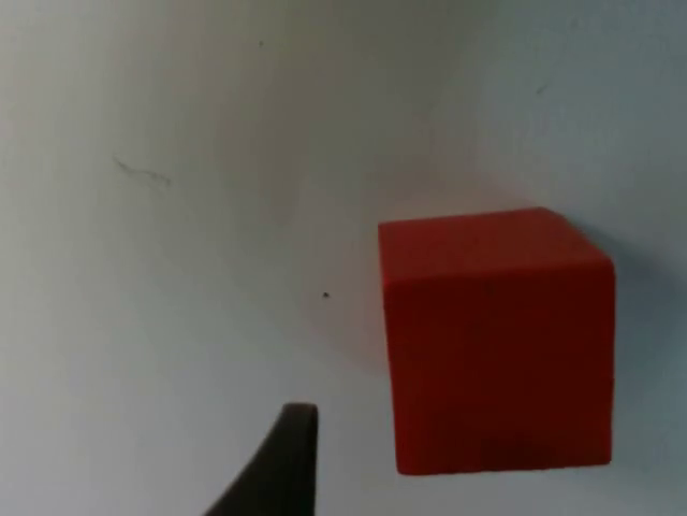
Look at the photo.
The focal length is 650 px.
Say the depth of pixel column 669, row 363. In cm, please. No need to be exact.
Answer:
20 cm
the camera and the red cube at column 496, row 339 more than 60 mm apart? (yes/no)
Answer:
yes
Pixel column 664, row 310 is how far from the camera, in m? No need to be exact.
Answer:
0.19 m
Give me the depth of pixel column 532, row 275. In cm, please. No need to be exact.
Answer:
14 cm
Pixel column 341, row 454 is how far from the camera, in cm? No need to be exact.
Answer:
21 cm
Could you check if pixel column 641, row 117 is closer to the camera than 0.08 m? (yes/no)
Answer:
no
